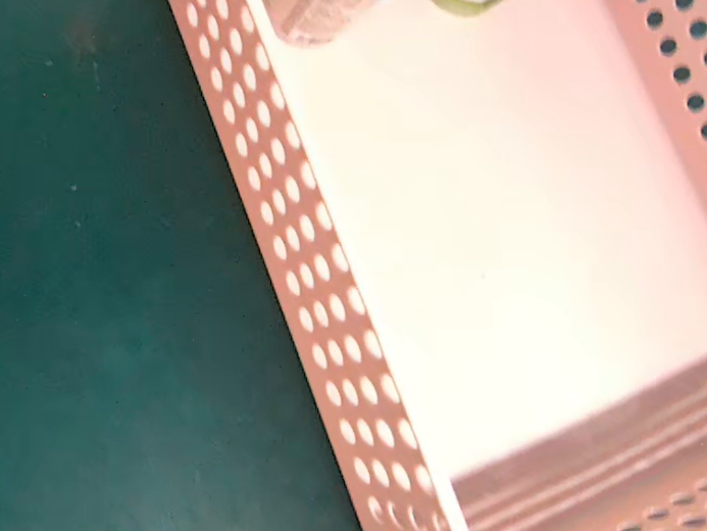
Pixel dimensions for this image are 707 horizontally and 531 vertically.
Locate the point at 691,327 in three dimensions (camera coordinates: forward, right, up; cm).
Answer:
(39.8, 15.1, -2.8)

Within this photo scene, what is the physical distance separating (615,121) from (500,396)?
153 mm

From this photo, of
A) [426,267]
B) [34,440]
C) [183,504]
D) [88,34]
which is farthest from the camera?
[426,267]

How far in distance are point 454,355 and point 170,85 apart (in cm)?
17.0

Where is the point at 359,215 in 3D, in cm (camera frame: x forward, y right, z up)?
(32.8, -0.1, 2.1)

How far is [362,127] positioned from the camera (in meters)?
0.34

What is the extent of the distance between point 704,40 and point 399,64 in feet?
0.47

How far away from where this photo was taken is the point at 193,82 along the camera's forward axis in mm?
308

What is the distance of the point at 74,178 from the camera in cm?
27.2

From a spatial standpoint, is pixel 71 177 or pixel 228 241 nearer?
pixel 71 177

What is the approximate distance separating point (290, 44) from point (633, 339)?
20.8cm

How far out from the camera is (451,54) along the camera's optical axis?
0.37 meters

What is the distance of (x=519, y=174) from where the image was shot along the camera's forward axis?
37.3 centimetres

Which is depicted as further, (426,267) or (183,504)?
(426,267)

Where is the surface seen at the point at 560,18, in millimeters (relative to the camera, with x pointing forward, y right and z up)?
(407, 98, 119)

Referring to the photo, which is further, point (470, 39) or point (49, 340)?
point (470, 39)

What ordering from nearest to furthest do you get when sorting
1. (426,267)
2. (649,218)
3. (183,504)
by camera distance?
(183,504) → (426,267) → (649,218)

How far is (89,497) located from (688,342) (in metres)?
0.29

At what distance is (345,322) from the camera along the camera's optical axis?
0.26 meters

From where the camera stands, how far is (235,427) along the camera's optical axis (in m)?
0.28

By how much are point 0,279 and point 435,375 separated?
0.19 meters

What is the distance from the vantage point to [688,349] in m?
0.40

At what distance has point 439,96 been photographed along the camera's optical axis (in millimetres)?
362
